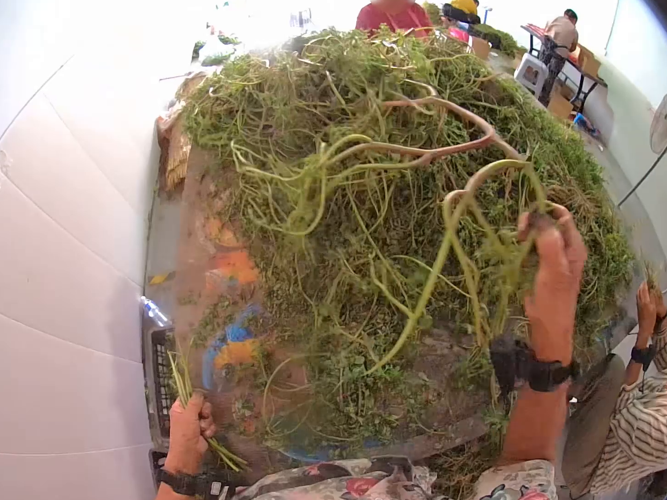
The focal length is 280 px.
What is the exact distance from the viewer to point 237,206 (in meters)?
0.56

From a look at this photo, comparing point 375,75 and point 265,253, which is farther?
point 265,253

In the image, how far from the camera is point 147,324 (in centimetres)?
114.2

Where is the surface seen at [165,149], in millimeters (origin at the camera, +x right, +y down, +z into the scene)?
(-1182, -748, 1675)

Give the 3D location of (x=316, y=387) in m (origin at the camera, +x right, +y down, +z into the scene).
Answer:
(-0.022, 0.205, 0.386)

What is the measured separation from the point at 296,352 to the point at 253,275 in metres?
0.16

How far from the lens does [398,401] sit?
400 mm

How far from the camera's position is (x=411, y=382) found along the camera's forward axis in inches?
16.32

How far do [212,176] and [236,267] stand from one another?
25.2 centimetres

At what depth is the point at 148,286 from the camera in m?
1.24

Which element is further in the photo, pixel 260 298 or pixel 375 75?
pixel 260 298

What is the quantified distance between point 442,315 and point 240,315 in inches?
13.76

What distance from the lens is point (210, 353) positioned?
16.60 inches

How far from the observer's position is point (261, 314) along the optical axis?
460 millimetres

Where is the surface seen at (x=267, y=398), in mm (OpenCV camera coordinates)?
(-99, 231, 386)

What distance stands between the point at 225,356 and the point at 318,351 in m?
0.16

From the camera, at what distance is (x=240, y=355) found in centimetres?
42.5

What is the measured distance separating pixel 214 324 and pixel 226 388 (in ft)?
0.37

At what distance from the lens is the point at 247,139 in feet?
1.80

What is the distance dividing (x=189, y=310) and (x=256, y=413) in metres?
0.22
